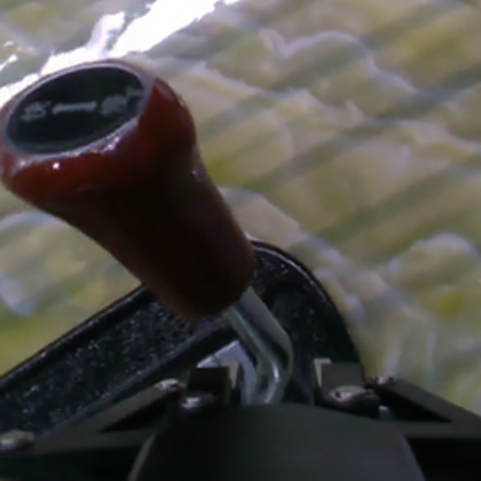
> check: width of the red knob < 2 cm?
No
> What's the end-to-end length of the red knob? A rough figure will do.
8 cm.
